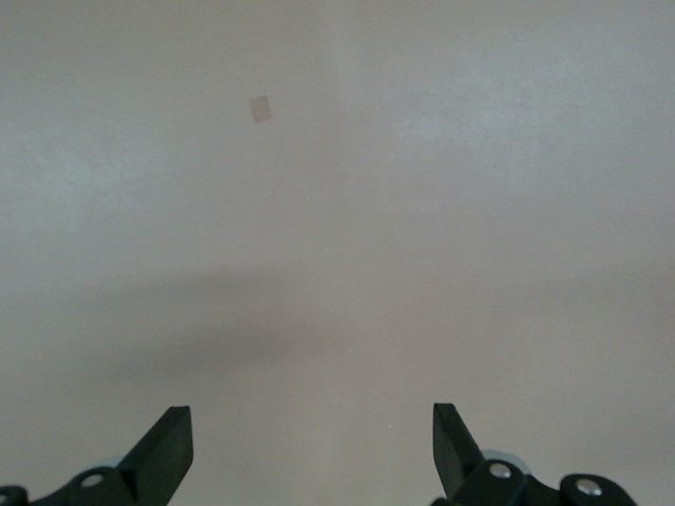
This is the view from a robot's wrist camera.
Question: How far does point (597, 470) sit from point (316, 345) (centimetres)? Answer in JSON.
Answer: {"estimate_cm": 46.3}

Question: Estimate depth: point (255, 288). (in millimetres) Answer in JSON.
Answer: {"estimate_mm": 558}

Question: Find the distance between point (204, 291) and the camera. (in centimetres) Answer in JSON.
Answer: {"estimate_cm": 55.9}

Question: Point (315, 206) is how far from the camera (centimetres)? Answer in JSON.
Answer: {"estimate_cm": 53.8}

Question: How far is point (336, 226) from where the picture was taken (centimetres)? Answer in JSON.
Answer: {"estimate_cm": 54.2}

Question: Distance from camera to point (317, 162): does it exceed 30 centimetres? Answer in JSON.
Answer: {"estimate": true}

